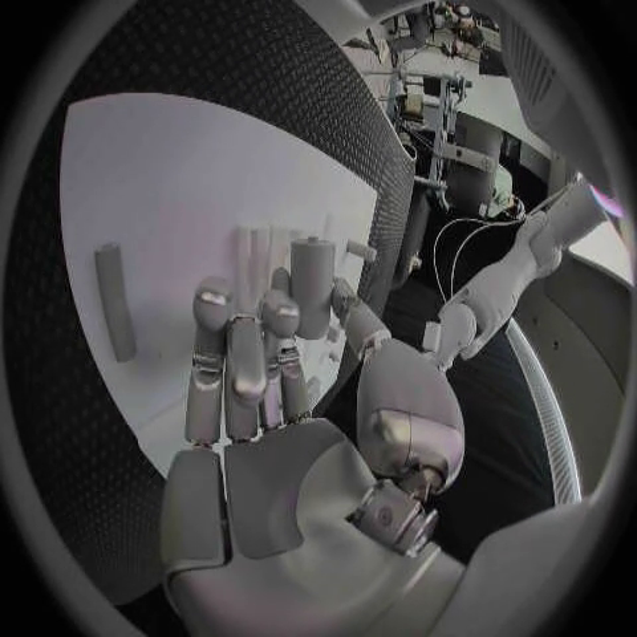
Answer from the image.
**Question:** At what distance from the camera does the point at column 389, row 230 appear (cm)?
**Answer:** 43.9

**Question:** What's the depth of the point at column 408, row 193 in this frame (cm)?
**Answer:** 49.0

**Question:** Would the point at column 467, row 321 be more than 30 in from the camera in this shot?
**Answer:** Nope

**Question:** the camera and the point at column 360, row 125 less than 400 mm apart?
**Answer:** Yep

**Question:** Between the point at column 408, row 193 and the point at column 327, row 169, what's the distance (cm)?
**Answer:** 48.3

